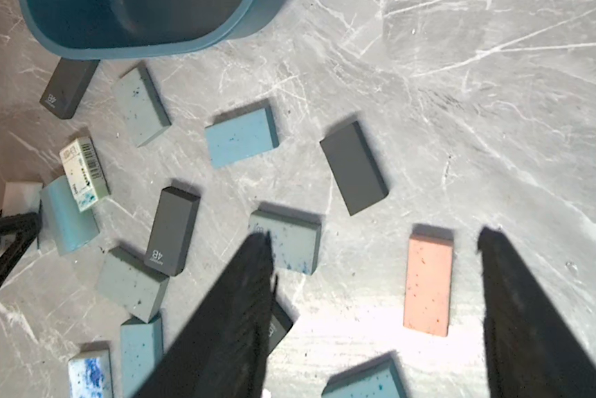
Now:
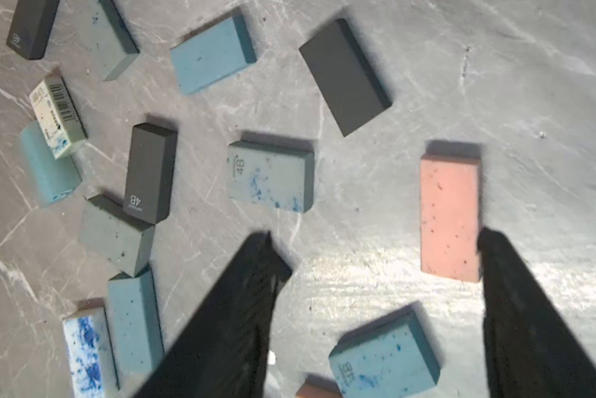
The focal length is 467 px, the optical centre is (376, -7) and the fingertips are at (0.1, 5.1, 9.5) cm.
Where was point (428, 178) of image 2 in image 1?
[415, 254]
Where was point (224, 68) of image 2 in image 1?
[253, 149]
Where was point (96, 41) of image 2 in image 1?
[135, 111]
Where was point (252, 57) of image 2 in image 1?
[276, 142]
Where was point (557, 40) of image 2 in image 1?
[514, 158]
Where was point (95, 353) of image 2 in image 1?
[99, 392]
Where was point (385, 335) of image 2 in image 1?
[370, 378]
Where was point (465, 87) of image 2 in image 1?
[446, 184]
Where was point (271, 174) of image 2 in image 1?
[286, 241]
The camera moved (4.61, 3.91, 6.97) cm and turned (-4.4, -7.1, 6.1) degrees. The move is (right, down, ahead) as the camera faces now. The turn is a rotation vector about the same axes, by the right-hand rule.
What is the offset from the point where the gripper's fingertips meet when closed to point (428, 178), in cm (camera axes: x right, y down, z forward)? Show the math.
Same point in image 1: (415, 254)
Lens distortion: small
Corrected for the turn = (415, 254) rotated by (4.4, 7.1, -6.1) degrees = (497, 205)
Parallax in x = 497 - 428 = 69 px
Pixels from centre = 497 - 376 = 121 px
Depth = (focal length × move right - pixels from centre × move ahead) / parallax = (467 × 4.61 - 121 × 6.97) / 69 = (2152.87 - 843.37) / 69 = 1309.5 / 69 = 19.0 cm
Right of the camera ≈ 2.1 cm
Down from the camera ≈ 7.0 cm
From the fingertips = (right, down, depth) - fingertips = (2.1, 7.0, 19.0) - (0.1, 5.1, 9.5) = (2.0, 1.9, 9.5) cm
Between the fingers? no
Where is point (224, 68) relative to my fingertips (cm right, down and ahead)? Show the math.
Same point in image 1: (253, 149)
Lens distortion: small
Corrected for the turn = (253, 149) rotated by (4.4, 7.1, -6.1) degrees = (330, 116)
Parallax in x = 330 - 224 = 106 px
Pixels from centre = 330 - 376 = -46 px
Depth = (focal length × move right - pixels from centre × move ahead) / parallax = (467 × 4.61 - (-46) × 6.97) / 106 = (2152.87 - (-320.62)) / 106 = 2473.49 / 106 = 23.3 cm
Right of the camera ≈ -7.6 cm
Down from the camera ≈ 3.5 cm
From the fingertips = (right, down, depth) - fingertips = (-7.6, 3.5, 23.3) - (0.1, 5.1, 9.5) = (-7.7, -1.6, 13.8) cm
Between the fingers? no
